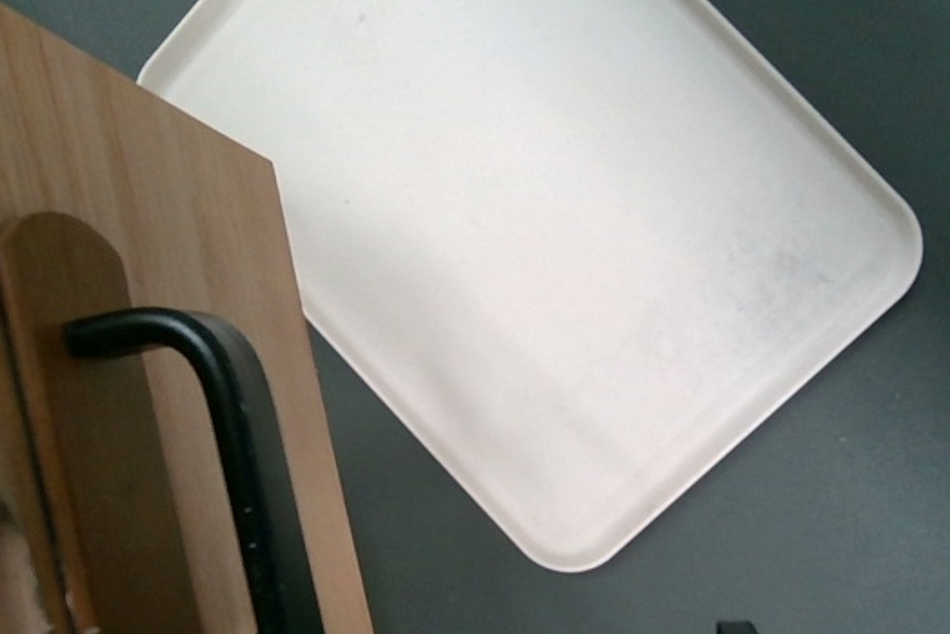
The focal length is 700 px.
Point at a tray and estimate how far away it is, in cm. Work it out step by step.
Location: (583, 238)
Edges: (332, 345), (704, 2)
Size in the image = sqrt((704 - 332)**2 + (345 - 2)**2) = 506 px
True size ~ 27.4 cm
Depth = focal length * true size / size in the image = 700 * 27.4 / 506 = 37.9 cm
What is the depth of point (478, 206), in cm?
38.8
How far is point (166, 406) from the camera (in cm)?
16.9
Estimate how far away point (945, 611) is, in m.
0.374
